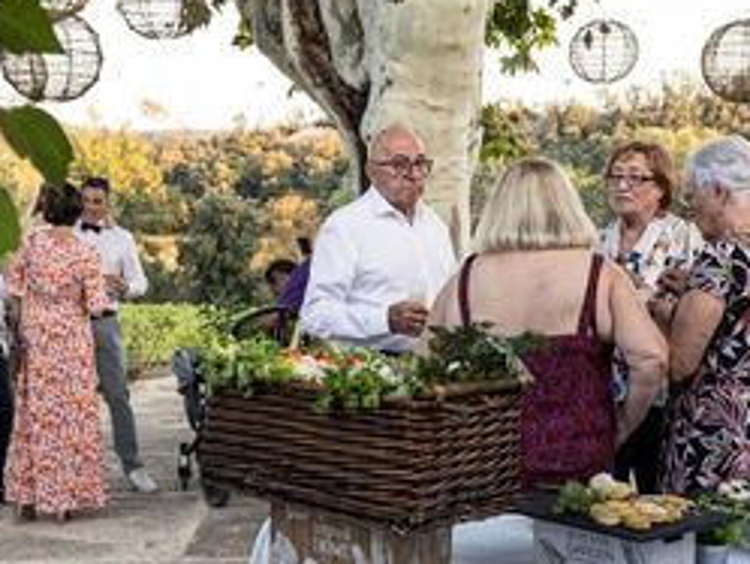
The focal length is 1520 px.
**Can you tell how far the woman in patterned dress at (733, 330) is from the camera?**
4.08 meters

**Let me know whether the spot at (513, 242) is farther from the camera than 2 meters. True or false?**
true

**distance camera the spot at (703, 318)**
4.07 meters

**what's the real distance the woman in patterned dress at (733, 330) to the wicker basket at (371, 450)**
1.35 meters

